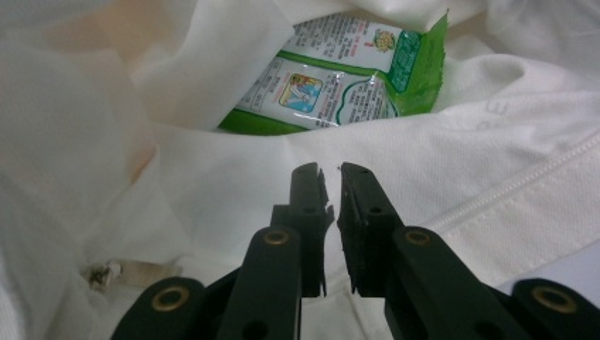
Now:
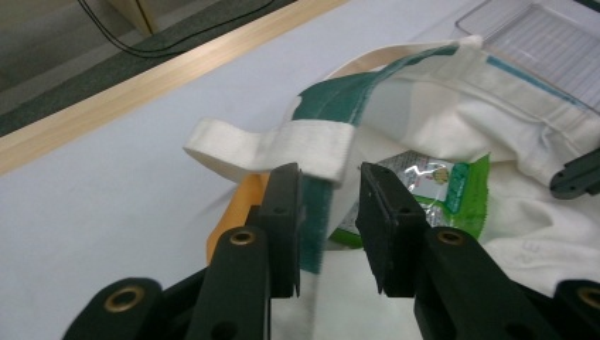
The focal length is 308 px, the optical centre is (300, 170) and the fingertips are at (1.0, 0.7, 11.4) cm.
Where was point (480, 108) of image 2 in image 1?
out of view
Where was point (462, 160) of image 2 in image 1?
[412, 25]
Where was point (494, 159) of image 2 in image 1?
[455, 17]
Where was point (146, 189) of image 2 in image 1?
out of view
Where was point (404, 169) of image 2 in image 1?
[335, 35]
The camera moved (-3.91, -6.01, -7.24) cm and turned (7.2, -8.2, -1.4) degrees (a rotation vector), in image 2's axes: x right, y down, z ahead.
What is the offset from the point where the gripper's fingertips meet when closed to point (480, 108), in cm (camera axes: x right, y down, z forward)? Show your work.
Same point in image 1: out of view, so can't triangulate
Estimated depth ≈ 25.4 cm
Right of the camera ≈ 15.0 cm
Down from the camera ≈ -5.2 cm
Offset = (right, down, depth) − fingertips = (15.0, -5.2, 25.4) − (1.0, 0.7, 11.4) = (14.0, -5.9, 14.0) cm
Between the fingers? no
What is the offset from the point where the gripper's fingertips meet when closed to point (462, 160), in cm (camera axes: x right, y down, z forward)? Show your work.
Same point in image 1: (412, 25)
Lens distortion: small
Corrected for the turn = (412, 25) rotated by (-7.2, 8.2, 1.4) degrees = (461, 66)
Parallax in y = 66 − 160 = -94 px
Pixels from centre = 66 − 170 = -104 px
Depth = (focal length × move down − pixels from centre × move ahead) ÷ parallax = (308 × (-6.01) − (-104) × (-7.24)) ÷ (-94) = (-1851.08 − 752.96) ÷ (-94) = -2604.04 ÷ (-94) = 27.7 cm
Right of the camera = (x − centre x) × depth ÷ focal length = (462 − 300) × 27.7 ÷ 308 = 14.6 cm
Down from the camera = (y − centre y) × depth ÷ focal length = (160 − 170) × 27.7 ÷ 308 = -0.9 cm
Offset = (right, down, depth) − fingertips = (14.6, -0.9, 27.7) − (1.0, 0.7, 11.4) = (13.6, -1.6, 16.3) cm
Between the fingers? no
